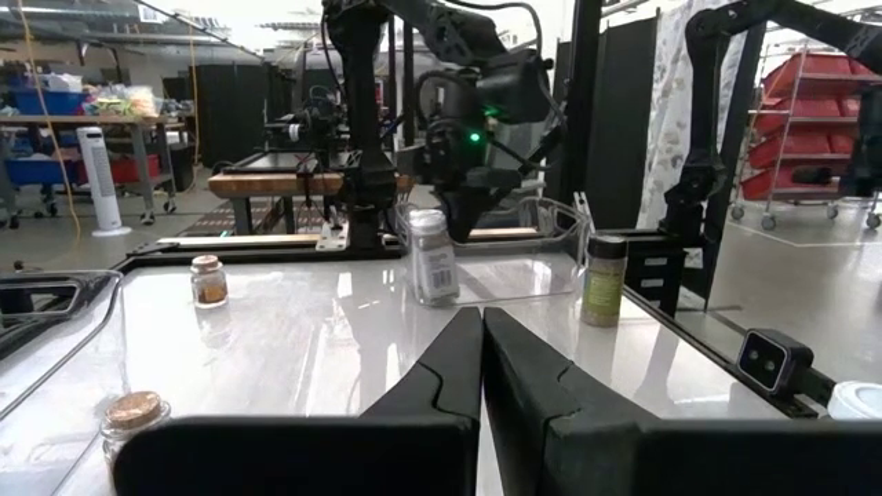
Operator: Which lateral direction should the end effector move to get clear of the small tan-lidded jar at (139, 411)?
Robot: right
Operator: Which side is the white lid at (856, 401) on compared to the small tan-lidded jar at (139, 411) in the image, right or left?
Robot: right
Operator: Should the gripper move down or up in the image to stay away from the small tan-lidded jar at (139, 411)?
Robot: up
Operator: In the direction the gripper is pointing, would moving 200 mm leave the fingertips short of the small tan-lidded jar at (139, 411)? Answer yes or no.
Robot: no
